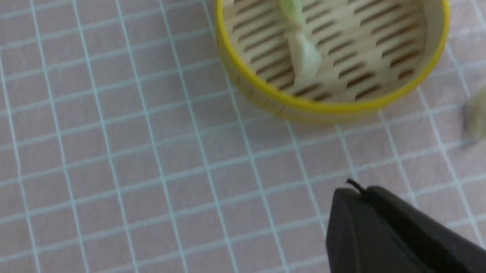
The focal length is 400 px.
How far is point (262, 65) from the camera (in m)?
0.412
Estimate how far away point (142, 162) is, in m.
0.426
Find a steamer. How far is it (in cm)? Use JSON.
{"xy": [333, 105], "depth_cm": 36.4}
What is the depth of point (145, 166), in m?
0.425
